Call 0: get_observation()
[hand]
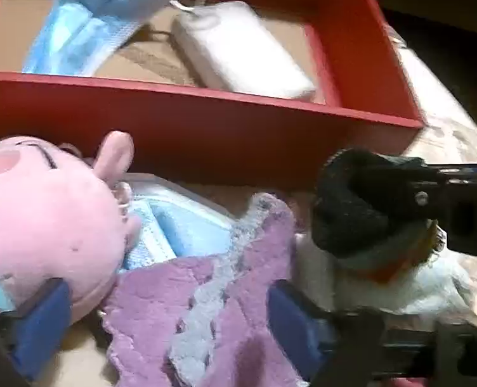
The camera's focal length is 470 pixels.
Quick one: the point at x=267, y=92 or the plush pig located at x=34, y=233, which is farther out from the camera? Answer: the point at x=267, y=92
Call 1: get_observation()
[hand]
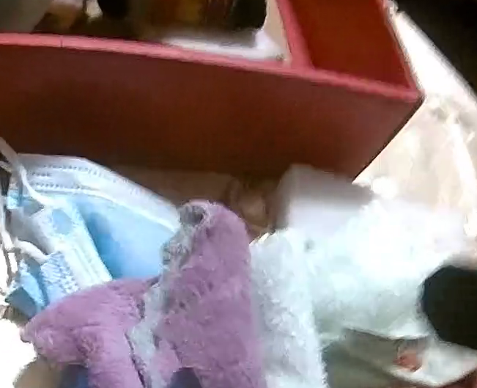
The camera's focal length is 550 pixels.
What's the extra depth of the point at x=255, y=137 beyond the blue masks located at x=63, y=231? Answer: 4.6 cm
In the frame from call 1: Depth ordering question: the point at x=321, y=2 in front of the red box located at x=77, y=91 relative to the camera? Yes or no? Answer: no
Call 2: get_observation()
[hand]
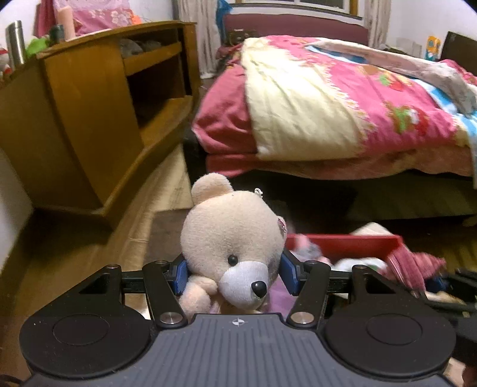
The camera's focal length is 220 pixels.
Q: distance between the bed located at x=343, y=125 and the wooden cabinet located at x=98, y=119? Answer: 63.8 cm
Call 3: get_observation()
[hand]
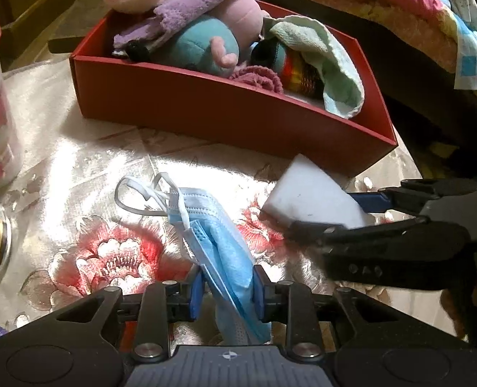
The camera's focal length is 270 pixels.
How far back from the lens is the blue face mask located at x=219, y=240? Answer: 13.5 cm
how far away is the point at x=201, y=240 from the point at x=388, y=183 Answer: 25.9 cm
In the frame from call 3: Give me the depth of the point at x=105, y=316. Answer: 6.9 cm
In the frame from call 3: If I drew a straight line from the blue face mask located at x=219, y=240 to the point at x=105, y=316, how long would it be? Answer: 7.4 cm
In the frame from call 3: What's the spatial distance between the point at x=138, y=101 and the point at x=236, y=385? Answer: 19.9 cm
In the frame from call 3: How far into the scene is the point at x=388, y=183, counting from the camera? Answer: 29.0 cm
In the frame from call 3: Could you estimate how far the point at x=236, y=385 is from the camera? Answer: 4.7 cm
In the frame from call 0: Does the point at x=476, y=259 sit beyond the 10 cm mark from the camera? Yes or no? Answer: yes
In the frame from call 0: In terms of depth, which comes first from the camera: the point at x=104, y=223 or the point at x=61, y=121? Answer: the point at x=104, y=223
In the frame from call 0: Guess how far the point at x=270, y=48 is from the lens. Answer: 30.3 cm
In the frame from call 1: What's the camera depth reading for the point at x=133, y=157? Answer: 23.1 cm
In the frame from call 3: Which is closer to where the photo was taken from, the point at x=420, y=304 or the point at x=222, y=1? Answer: the point at x=222, y=1
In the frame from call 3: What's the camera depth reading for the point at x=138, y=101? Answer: 19.0 cm
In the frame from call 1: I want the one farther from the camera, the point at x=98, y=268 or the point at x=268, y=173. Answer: the point at x=268, y=173
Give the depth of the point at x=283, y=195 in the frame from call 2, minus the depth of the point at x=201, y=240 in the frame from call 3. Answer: 29.7 cm
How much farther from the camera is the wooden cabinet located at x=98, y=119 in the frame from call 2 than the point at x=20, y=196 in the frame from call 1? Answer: 34.8 cm
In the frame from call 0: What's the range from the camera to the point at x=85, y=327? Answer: 20.3 cm
